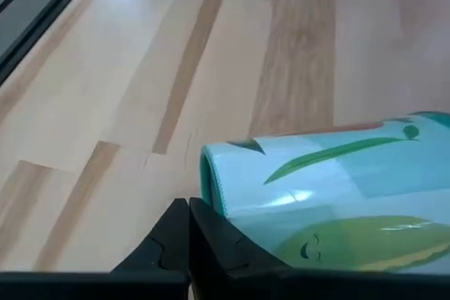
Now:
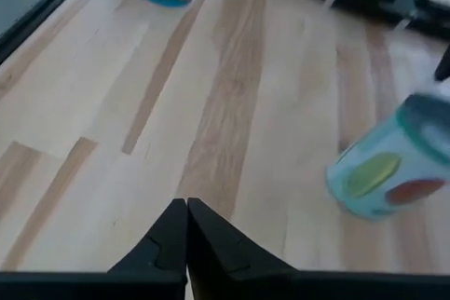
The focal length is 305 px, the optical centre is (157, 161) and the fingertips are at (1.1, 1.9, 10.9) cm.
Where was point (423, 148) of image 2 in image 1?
out of view
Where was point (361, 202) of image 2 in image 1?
out of view
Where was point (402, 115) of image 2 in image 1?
out of view
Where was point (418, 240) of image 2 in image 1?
out of view
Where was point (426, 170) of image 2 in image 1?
out of view
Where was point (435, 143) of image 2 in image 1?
out of view
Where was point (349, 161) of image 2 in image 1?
out of view
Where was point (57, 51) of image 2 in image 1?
[68, 50]
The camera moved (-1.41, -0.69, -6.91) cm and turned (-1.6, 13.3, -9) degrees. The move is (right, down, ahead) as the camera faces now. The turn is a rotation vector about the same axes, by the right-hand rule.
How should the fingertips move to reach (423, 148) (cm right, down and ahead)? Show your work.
Match in image 1: out of view, so can't triangulate
Depth by eye ≈ 18.9 cm
Right of the camera ≈ 16.7 cm
Down from the camera ≈ -0.8 cm
From the fingertips = (right, down, depth) − fingertips = (16.7, -0.8, 18.9) − (1.1, 1.9, 10.9) = (15.6, -2.7, 8.0) cm
Between the fingers? no
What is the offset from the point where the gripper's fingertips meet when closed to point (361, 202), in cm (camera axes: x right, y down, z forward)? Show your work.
Match in image 1: out of view, so can't triangulate
Depth by eye ≈ 23.9 cm
Right of the camera ≈ 16.2 cm
Down from the camera ≈ 3.3 cm
From the fingertips = (right, down, depth) − fingertips = (16.2, 3.3, 23.9) − (1.1, 1.9, 10.9) = (15.1, 1.4, 13.0) cm
Between the fingers? no
